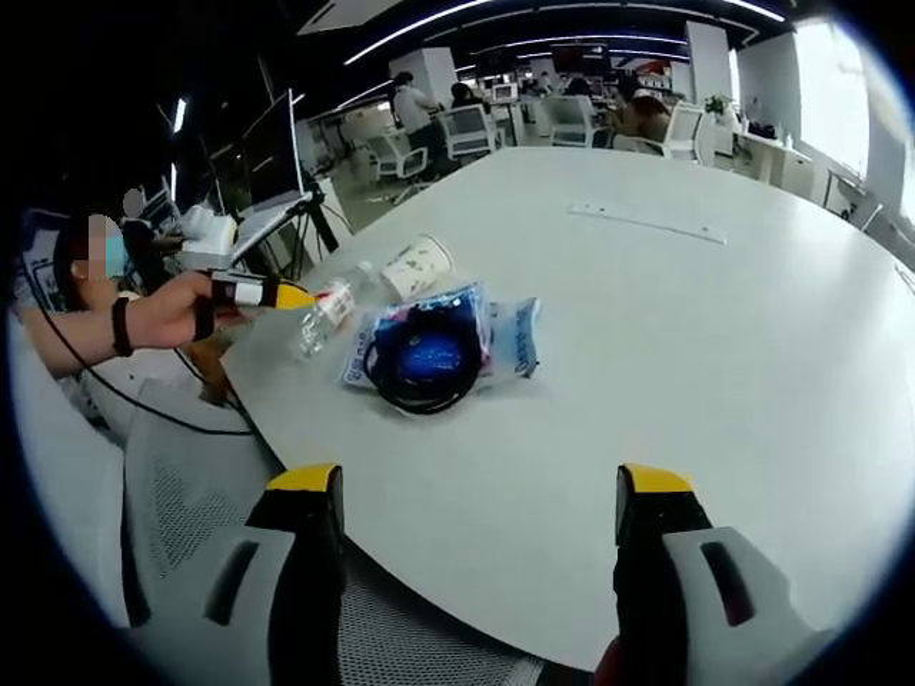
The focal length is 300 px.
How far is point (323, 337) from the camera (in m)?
0.374
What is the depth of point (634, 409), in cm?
22.0
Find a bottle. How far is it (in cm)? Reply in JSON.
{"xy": [322, 320], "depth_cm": 35.9}
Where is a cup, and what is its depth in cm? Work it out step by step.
Location: (423, 260)
Edges: (392, 290), (442, 247)
Span in pixels = sqrt((442 - 392)**2 + (290 - 247)**2) = 66 px
True span ~ 8.4 cm
Distance = focal length * true span / span in pixels = 300 * 8.4 / 66 = 38.2 cm
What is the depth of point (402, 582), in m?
0.161
